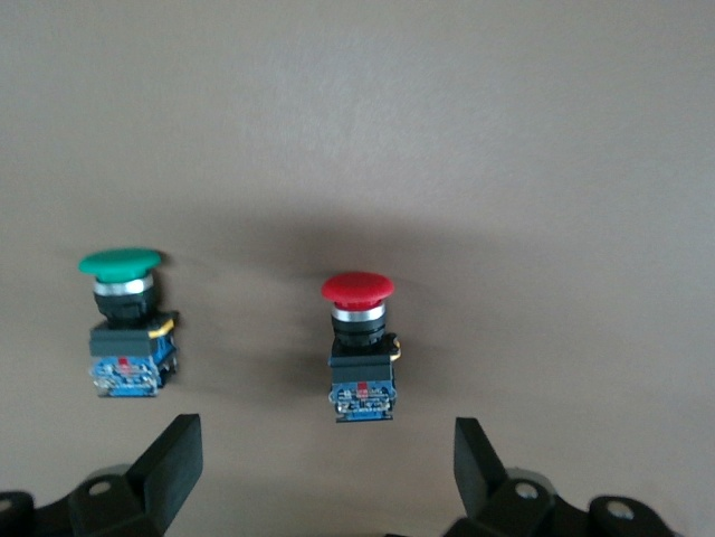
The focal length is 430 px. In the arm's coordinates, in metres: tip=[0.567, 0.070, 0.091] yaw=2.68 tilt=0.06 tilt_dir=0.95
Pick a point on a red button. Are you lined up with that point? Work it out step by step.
Red button: at (358, 337)
Spot straight below the gripper: (339, 360)
Gap right in the image ~ 0.009 m
Gap up in the image ~ 0.013 m
Image right, in the arm's axes = (cos(yaw), sin(yaw)) = (cos(2.68), sin(2.68)) = (-0.895, 0.445)
Image up, in the arm's axes = (-sin(yaw), cos(yaw)) = (-0.445, -0.895)
Move = gap right * image right + gap up * image up = 0.009 * (-0.895, 0.445) + 0.013 * (-0.445, -0.895) = (-0.014, -0.008) m
Target = tip + move = (0.567, 0.070) + (-0.014, -0.008) = (0.553, 0.062) m
Distance to move = sqrt((-0.014)**2 + (-0.008)**2) = 0.016 m
Lined up (within 0.02 m)? 0.016 < 0.02, so yes
